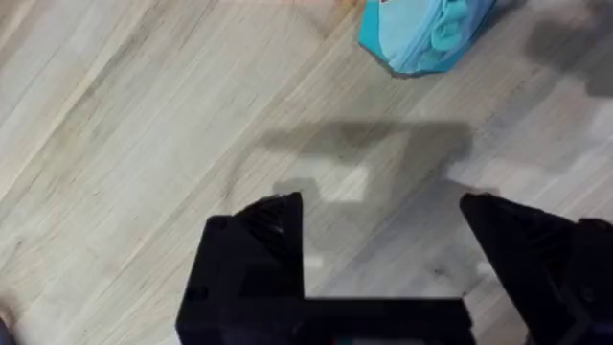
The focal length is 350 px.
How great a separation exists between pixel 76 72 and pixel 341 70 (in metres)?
0.243

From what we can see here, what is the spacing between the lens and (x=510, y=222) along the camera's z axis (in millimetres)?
166

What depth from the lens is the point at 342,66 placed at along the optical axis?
0.941ft

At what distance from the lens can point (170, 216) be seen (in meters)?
0.317

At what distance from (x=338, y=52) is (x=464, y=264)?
20.1 cm

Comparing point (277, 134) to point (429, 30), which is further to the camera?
point (277, 134)

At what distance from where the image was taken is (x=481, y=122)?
0.275m

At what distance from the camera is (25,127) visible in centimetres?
33.2

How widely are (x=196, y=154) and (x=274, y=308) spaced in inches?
8.98

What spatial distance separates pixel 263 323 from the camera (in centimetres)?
10.3

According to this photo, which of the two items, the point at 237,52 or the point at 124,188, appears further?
the point at 124,188

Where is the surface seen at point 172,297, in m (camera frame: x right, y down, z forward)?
(-0.121, 0.112, 0.322)

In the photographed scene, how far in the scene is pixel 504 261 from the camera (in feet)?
0.540

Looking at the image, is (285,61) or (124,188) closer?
(285,61)

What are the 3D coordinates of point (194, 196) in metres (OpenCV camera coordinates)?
(-0.097, 0.019, 0.312)

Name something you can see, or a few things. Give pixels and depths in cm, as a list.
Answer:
- bag (426,34): 21.1 cm

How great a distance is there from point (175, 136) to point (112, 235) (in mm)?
112

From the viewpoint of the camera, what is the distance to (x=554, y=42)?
264 mm
